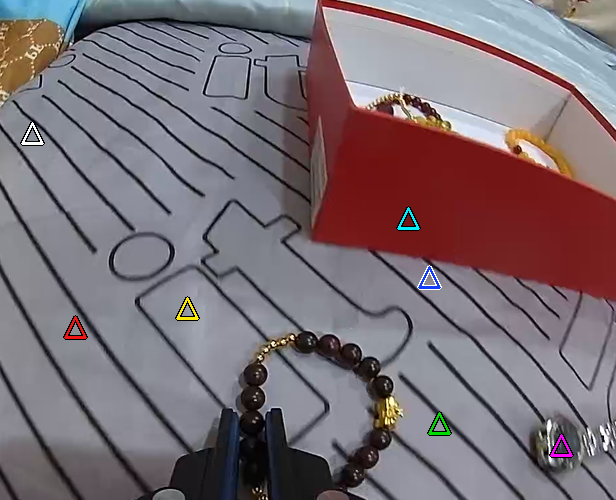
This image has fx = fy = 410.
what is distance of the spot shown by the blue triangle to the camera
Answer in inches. 7.0
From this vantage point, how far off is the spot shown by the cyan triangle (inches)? 6.5
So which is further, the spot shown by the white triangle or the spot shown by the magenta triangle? spot shown by the white triangle
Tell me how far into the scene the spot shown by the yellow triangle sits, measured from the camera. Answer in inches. 5.6
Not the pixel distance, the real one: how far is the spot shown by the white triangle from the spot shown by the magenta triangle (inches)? 12.1
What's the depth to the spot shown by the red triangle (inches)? 5.0
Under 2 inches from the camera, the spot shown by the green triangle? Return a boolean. false
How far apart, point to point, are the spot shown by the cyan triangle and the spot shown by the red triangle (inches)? 5.3
